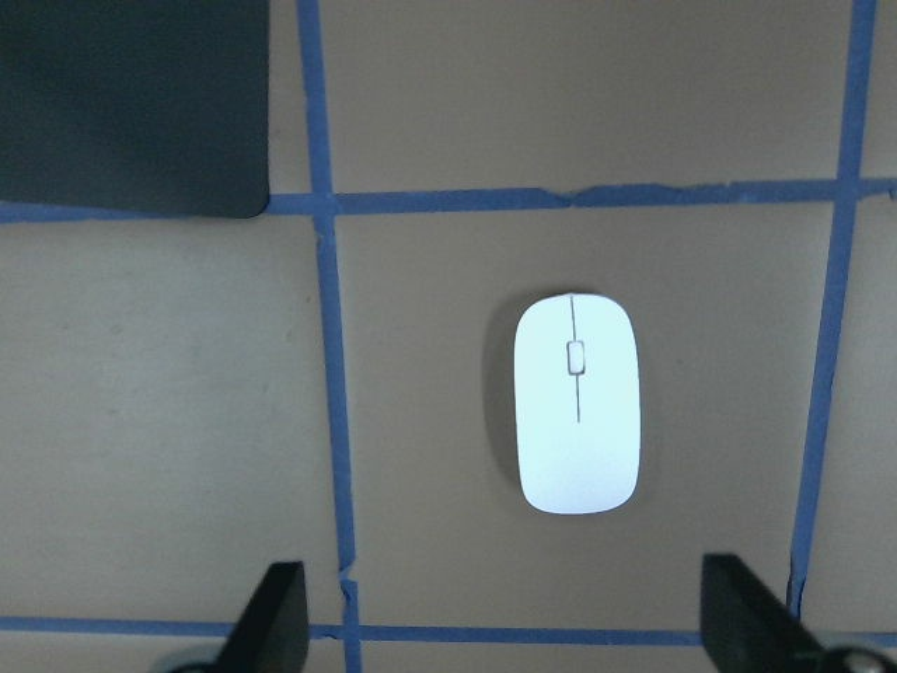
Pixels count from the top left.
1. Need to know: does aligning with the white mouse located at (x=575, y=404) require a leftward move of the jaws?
No.
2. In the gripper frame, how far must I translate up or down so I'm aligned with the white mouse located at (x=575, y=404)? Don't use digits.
Twelve millimetres up.
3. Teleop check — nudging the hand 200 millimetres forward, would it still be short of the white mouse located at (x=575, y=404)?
No.
